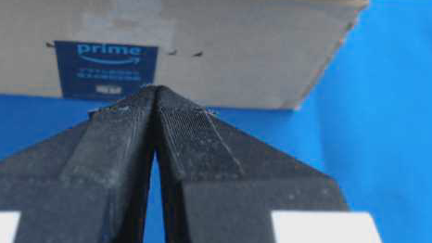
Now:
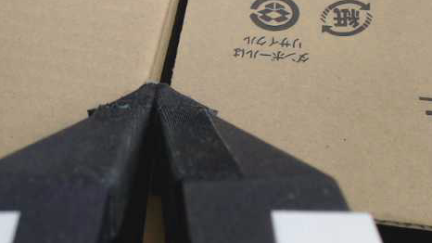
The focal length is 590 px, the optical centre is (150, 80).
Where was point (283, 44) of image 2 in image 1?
out of view
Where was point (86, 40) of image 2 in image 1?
out of view
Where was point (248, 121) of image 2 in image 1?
out of view
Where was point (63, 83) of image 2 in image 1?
out of view
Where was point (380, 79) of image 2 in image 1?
out of view
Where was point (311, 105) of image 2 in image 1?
out of view
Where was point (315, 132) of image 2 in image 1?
out of view
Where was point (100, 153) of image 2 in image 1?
on the gripper
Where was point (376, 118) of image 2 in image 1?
out of view
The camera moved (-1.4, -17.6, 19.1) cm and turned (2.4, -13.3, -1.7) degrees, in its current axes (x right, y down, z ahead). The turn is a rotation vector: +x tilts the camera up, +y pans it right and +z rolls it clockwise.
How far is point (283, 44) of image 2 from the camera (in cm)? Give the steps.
In image 1: out of view, so can't triangulate
Depth by eye ≈ 16.0 cm
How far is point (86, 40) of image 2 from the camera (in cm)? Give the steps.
In image 1: out of view, so can't triangulate
Depth by eye ≈ 16.0 cm
